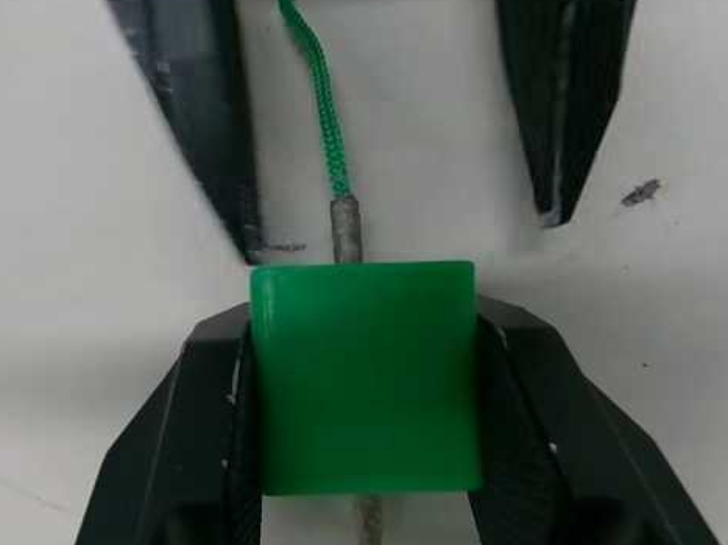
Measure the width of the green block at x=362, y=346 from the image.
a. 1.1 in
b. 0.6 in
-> a. 1.1 in
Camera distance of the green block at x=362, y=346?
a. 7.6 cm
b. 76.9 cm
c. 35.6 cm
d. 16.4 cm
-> a. 7.6 cm
